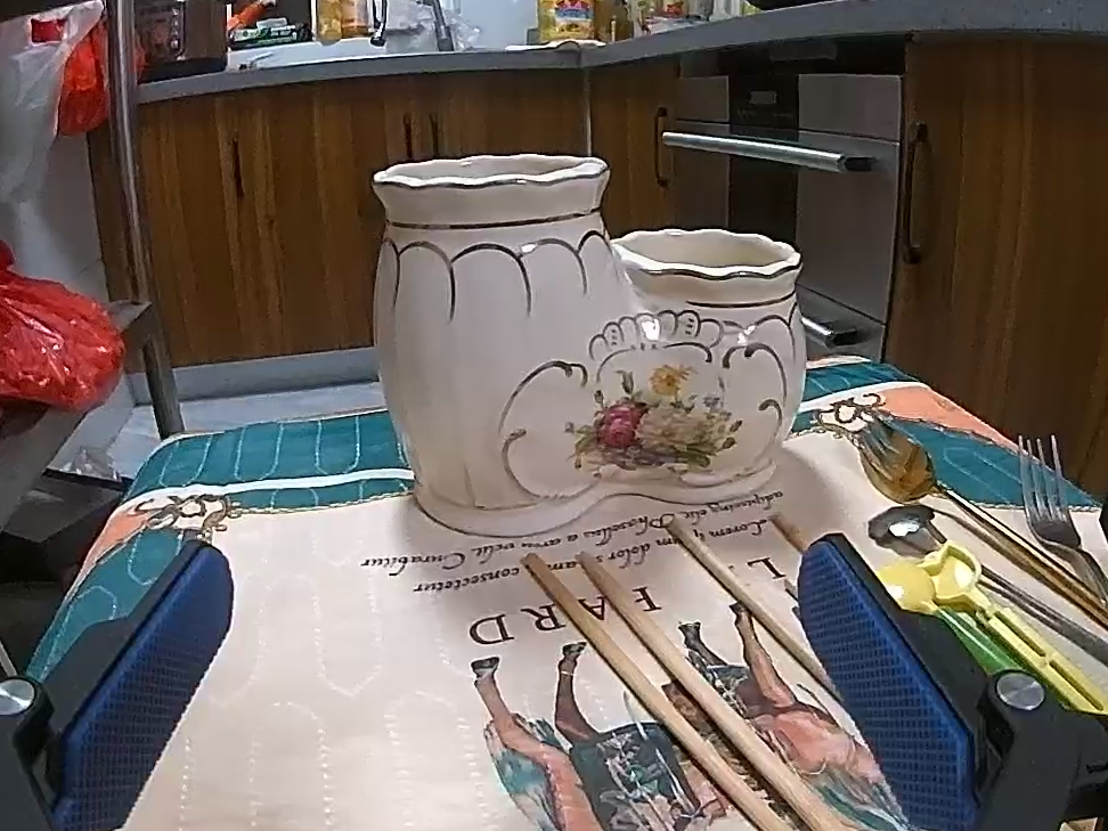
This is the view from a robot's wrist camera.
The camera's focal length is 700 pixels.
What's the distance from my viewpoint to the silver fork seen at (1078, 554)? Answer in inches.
8.0 inches

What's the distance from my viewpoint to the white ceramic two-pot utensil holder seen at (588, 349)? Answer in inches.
9.2 inches

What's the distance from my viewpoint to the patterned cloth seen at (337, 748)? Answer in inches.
6.3 inches

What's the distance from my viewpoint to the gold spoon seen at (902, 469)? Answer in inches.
10.5 inches

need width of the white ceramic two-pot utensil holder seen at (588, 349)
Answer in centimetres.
15.9 centimetres

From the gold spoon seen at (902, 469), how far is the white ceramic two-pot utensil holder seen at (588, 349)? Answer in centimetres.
15.4 centimetres

